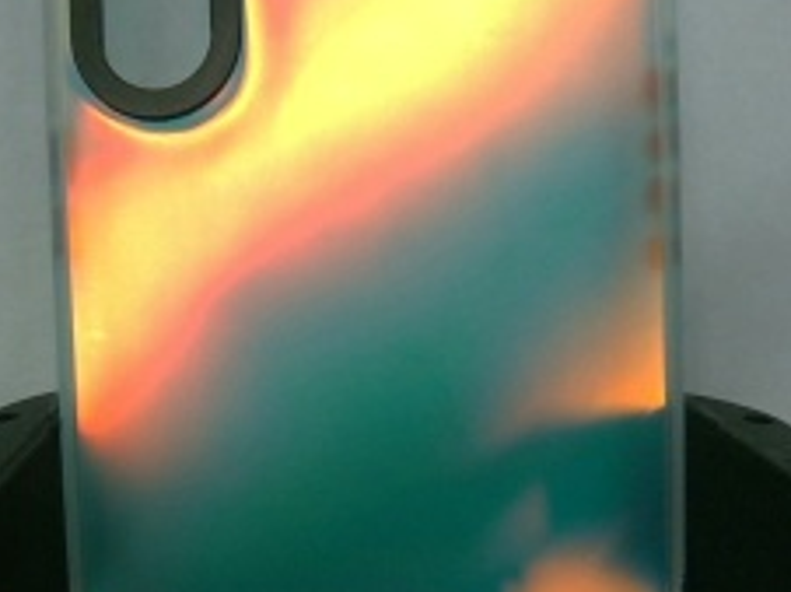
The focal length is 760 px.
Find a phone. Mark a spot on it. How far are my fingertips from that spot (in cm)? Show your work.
Where the fingertips would meet: at (376, 425), depth ≈ 11.2 cm
Phone: at (372, 313), depth ≈ 8.2 cm
Ahead = object depth - fingertip depth = 8.2 - 11.2 = -3.0 cm
Right of the fingertips ≈ -0.3 cm
Down from the fingertips ≈ -1.4 cm
Distance = sqrt(ahead^2 + right^2 + down^2) = sqrt((-3.0)^2 + (-0.3)^2 + (-1.4)^2) = 3.3 cm
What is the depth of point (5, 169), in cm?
10.2
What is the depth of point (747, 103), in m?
0.103
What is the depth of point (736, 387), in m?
0.093
